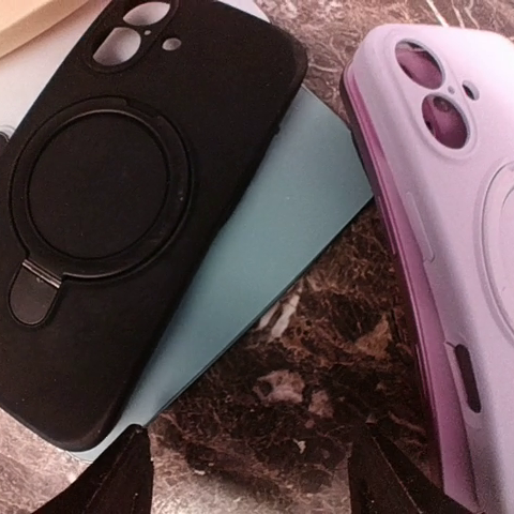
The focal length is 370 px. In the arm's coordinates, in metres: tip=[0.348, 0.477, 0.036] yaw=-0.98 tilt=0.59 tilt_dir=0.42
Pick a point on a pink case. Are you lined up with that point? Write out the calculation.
Pink case: at (472, 177)
Where the gripper would land: (245, 424)
Offset right in the image ≈ 0.054 m
Offset up in the image ≈ 0.070 m
Image right, in the arm's axes = (cos(yaw), sin(yaw)) = (cos(-0.98), sin(-0.98)) = (0.557, -0.830)
Image up, in the arm's axes = (-sin(yaw), cos(yaw)) = (0.830, 0.557)
Move = offset right × image right + offset up × image up = 0.054 × (0.557, -0.830) + 0.070 × (0.830, 0.557) = (0.088, -0.006) m
Goal = tip + move = (0.348, 0.477) + (0.088, -0.006) = (0.436, 0.471) m
Length of the move = √(0.088² + (-0.006)²) = 0.088 m
Lined up (within 0.02 m)? 0.088 ≥ 0.02, so no
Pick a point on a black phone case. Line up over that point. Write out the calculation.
Black phone case: at (106, 198)
Where the gripper would land: (245, 424)
Offset right in the image ≈ -0.041 m
Offset up in the image ≈ 0.068 m
Image right, in the arm's axes = (cos(yaw), sin(yaw)) = (cos(-0.98), sin(-0.98)) = (0.557, -0.830)
Image up, in the arm's axes = (-sin(yaw), cos(yaw)) = (0.830, 0.557)
Move = offset right × image right + offset up × image up = -0.041 × (0.557, -0.830) + 0.068 × (0.830, 0.557) = (0.034, 0.072) m
Goal = tip + move = (0.348, 0.477) + (0.034, 0.072) = (0.382, 0.549) m
Length of the move = √(0.034² + 0.072²) = 0.080 m
Lined up to begin with (within 0.02 m)? 0.080 ≥ 0.02, so no
